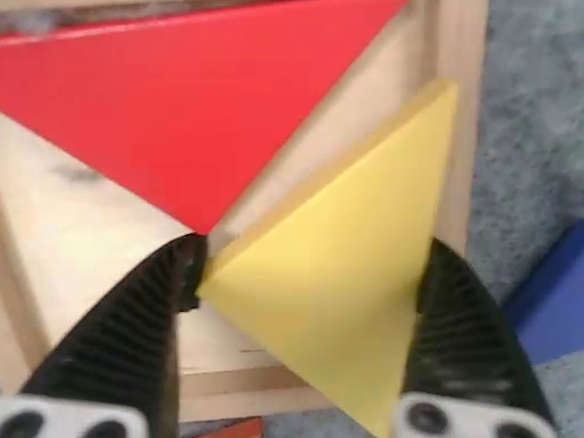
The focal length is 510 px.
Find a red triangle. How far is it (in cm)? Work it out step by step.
Pixel: (162, 89)
Opposite edges: (160, 17), (184, 223)
Span in pixels = sqrt((184 - 160)^2 + (223 - 17)^2) = 207 px
Real span ≈ 4.5 cm
Depth = focal length * real span / span in pixels = 510 * 4.5 / 207 = 11.1 cm
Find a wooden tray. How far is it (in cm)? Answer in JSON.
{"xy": [465, 10], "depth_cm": 10.2}
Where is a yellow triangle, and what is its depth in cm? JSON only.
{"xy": [347, 292], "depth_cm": 11.3}
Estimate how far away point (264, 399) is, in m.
0.146
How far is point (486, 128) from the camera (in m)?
0.122
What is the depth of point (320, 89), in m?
0.106
